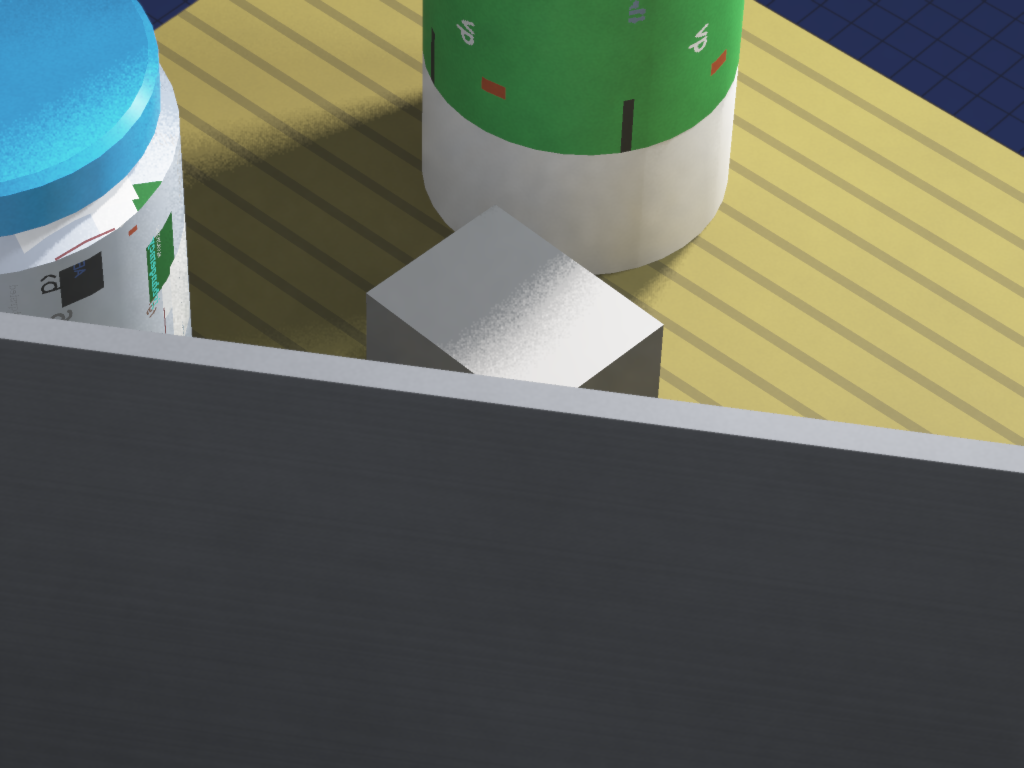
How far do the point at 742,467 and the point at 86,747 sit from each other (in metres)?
0.145

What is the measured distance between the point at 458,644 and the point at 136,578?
54 millimetres

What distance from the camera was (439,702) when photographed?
0.624 metres

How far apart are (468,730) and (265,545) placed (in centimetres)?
5.3

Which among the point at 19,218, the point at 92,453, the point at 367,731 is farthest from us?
the point at 19,218

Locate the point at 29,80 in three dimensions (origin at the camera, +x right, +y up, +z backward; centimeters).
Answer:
(-9.8, 6.2, -75.4)

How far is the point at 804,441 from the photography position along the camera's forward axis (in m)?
0.564

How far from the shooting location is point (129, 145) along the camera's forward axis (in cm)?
75.1

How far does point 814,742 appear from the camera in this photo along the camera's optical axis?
61.6cm

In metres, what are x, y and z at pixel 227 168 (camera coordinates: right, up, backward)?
(-0.070, 0.053, -0.918)

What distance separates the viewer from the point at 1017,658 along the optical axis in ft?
1.942

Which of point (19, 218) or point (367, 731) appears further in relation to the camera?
point (19, 218)

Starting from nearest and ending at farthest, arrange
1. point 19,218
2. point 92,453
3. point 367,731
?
point 92,453 < point 367,731 < point 19,218

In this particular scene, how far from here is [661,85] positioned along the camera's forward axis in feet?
2.809

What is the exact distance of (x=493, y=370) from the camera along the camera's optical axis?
0.823m

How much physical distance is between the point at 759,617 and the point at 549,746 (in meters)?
0.053

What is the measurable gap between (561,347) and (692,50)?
0.260 ft

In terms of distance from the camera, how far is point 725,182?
91.3cm

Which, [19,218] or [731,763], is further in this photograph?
[19,218]

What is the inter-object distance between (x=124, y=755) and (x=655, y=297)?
27.7 cm

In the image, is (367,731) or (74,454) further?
(367,731)

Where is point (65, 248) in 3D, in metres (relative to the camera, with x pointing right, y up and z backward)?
(-0.090, 0.027, -0.748)

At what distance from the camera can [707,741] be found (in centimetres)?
62.0
